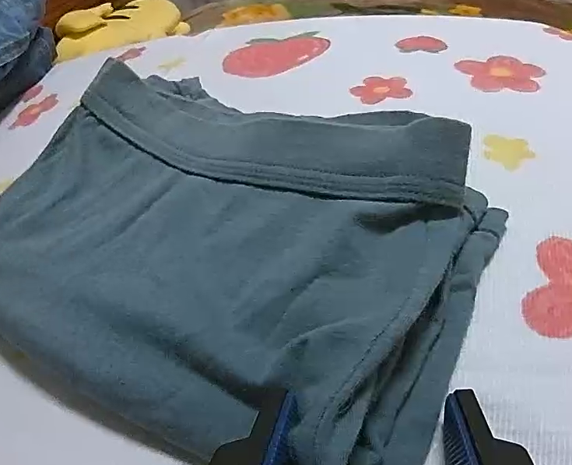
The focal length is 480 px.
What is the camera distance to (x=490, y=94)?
24.5 centimetres

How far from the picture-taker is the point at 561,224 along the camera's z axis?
16.5 centimetres

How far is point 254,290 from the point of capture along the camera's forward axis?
0.479 feet

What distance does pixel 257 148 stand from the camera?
19.0 cm

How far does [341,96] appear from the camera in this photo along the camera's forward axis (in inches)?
10.57

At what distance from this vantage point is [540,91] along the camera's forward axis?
0.792ft

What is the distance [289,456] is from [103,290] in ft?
0.296

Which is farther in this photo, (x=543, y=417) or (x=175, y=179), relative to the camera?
(x=175, y=179)

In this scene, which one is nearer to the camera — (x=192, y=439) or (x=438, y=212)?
(x=192, y=439)

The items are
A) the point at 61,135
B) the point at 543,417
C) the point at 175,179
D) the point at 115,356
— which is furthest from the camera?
the point at 61,135

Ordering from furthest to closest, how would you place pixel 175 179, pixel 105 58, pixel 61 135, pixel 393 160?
pixel 105 58
pixel 61 135
pixel 175 179
pixel 393 160

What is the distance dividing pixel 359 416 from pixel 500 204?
0.111 metres

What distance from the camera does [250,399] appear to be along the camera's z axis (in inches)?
4.91

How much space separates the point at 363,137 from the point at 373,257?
0.050m

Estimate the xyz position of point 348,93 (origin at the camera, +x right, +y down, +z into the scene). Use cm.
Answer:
(3.4, -8.0, 27.0)

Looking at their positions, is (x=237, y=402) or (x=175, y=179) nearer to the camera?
(x=237, y=402)

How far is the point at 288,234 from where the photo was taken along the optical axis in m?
0.159

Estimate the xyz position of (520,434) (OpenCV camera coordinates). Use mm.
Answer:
(62, 54, 111)

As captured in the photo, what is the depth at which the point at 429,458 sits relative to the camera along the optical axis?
11.0 centimetres

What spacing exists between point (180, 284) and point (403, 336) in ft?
0.239

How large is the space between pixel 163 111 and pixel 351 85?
113mm

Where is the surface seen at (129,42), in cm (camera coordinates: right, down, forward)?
(-38.0, -44.9, 104.7)
